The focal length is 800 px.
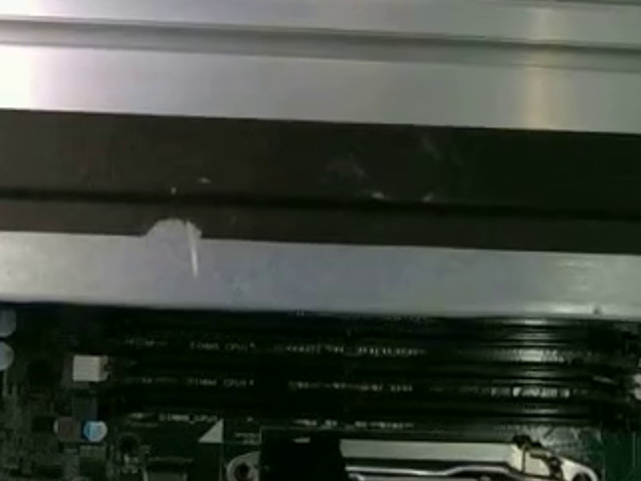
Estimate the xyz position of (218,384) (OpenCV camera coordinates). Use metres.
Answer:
(-0.029, 0.040, 0.223)

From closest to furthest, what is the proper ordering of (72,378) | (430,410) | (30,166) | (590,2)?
(30,166)
(72,378)
(430,410)
(590,2)

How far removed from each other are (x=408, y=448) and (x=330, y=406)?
0.079 ft

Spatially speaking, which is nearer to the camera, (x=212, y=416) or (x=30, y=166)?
(x=30, y=166)

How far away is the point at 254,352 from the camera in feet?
0.73

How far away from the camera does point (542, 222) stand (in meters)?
0.08

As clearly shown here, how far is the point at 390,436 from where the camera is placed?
22.7 cm

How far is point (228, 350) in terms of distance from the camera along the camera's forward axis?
0.22 m

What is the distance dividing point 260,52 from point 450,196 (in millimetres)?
186

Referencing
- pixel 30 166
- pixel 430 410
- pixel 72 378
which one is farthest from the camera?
pixel 430 410

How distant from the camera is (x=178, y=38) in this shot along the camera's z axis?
24.9cm

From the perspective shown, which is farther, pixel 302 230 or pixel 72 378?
pixel 72 378

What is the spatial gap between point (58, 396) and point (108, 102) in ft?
0.30

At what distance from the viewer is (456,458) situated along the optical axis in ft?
0.74

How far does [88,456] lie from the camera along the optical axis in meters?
0.22

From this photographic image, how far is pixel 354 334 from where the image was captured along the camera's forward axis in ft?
0.74

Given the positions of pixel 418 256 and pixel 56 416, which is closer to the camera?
pixel 418 256

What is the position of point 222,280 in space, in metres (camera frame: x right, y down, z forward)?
(-0.010, 0.004, 0.077)

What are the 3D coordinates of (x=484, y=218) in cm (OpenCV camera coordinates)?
(1.6, -0.2, 7.9)

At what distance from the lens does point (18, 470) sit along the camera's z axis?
0.713ft

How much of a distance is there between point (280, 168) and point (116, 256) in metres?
0.02

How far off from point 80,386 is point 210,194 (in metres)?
0.15
